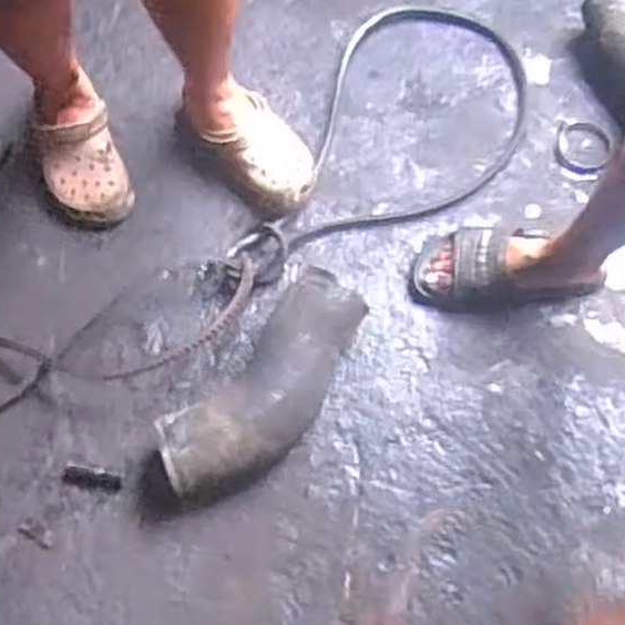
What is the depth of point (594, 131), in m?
1.365
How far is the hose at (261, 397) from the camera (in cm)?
115.4
